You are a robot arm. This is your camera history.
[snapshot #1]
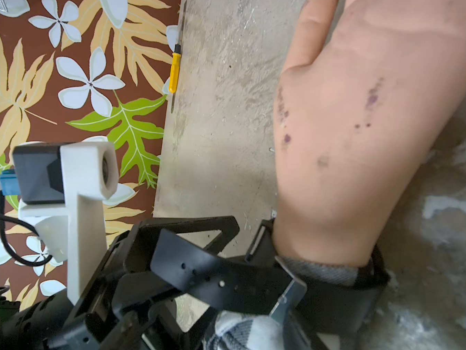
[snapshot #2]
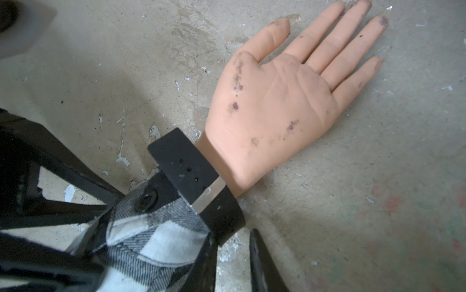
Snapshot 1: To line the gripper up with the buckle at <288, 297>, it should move 3.1 cm to the right and 1.2 cm up.
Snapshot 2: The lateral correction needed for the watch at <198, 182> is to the left.
